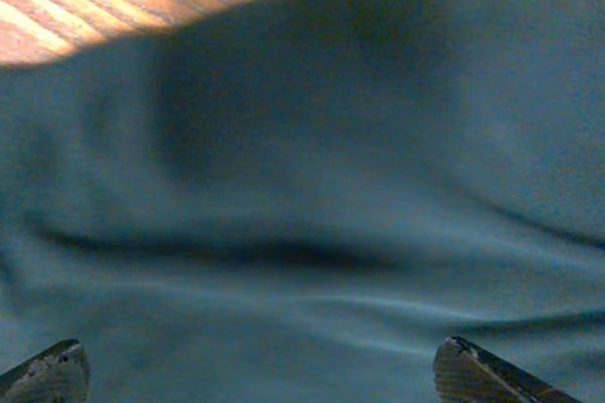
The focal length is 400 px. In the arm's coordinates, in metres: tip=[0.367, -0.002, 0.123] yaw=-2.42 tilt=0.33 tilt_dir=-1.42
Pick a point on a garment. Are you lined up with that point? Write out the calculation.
Garment: at (304, 184)
Spot straight below the gripper: (219, 237)
Error right in the image ≈ 0.049 m
Error up in the image ≈ 0.030 m
Image right, in the arm's axes = (cos(yaw), sin(yaw)) = (cos(-2.42), sin(-2.42)) = (-0.751, -0.661)
Image up, in the arm's axes = (-sin(yaw), cos(yaw)) = (0.661, -0.751)
Move = error right × image right + error up × image up = 0.049 × (-0.751, -0.661) + 0.030 × (0.661, -0.751) = (-0.017, -0.055) m
New position = tip + move = (0.367, -0.002) + (-0.017, -0.055) = (0.350, -0.057) m
Distance to move = √((-0.017)² + (-0.055)²) = 0.058 m
Lined up (within 0.02 m)? 0.058 ≥ 0.02, so no
